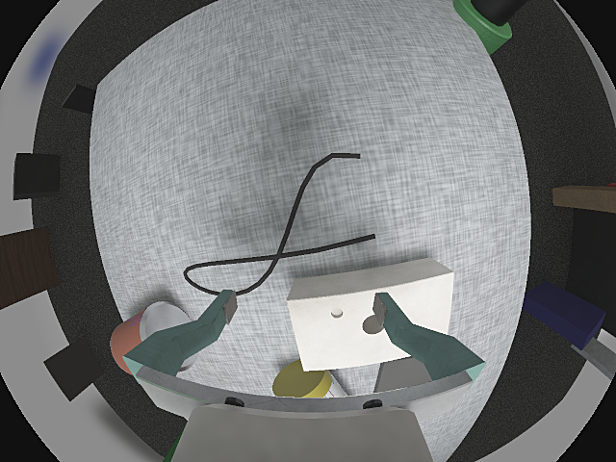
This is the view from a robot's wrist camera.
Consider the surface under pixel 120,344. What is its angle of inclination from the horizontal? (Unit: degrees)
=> 32
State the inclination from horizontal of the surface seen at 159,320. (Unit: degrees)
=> 90
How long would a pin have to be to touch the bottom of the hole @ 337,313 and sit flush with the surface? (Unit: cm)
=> 0.4
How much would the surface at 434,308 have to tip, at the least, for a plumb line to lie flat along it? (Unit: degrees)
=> 90
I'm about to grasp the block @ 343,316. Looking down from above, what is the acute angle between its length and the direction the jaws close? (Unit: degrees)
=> 11
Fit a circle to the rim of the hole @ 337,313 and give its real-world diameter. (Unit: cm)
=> 0.8
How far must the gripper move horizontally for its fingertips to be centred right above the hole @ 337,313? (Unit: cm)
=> 2.9
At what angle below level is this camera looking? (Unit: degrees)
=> 80
